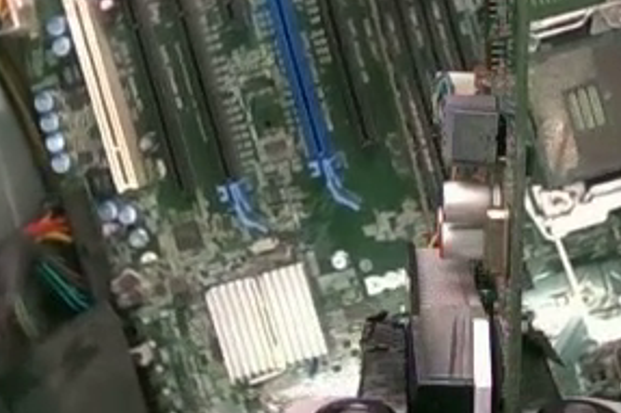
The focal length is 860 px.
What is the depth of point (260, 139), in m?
0.37
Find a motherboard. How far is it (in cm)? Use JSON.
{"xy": [252, 35], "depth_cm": 36.9}
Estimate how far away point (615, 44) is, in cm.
36.7
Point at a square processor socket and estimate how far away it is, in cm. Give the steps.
Location: (593, 124)
Edges: (569, 34), (605, 175)
Size in the image = sqrt((605 - 569)^2 + (175 - 34)^2) = 146 px
Actual size: about 6.3 cm
Distance = focal length * actual size / size in the image = 860 * 6.3 / 146 = 37.1 cm
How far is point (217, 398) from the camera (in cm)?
37.3
